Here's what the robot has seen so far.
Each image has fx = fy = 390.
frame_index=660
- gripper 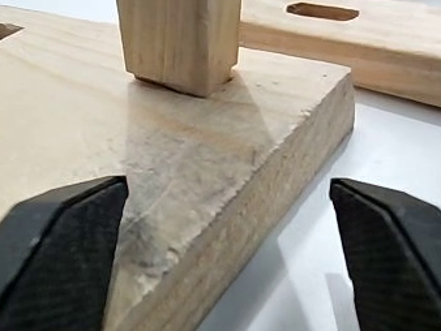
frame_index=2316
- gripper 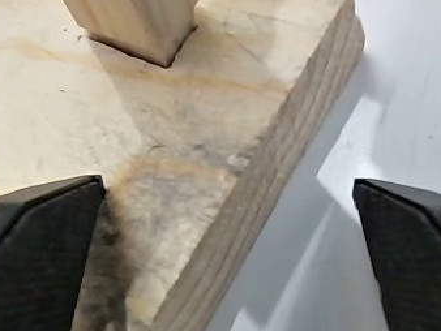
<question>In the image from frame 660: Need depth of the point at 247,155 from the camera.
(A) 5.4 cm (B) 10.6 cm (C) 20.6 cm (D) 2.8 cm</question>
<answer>(B) 10.6 cm</answer>
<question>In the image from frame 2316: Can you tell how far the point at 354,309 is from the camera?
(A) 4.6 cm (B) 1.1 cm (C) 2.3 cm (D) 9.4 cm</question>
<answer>(D) 9.4 cm</answer>
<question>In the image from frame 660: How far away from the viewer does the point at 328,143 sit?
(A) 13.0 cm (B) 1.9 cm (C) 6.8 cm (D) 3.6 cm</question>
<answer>(A) 13.0 cm</answer>
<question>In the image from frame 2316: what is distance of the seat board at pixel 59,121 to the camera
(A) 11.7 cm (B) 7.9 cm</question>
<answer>(A) 11.7 cm</answer>
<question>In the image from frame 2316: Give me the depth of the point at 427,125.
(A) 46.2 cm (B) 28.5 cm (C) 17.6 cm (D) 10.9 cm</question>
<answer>(D) 10.9 cm</answer>
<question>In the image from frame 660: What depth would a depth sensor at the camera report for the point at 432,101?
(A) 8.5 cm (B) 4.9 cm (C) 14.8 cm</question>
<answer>(C) 14.8 cm</answer>
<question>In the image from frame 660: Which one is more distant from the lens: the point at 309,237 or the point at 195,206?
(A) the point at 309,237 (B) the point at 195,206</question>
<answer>(A) the point at 309,237</answer>
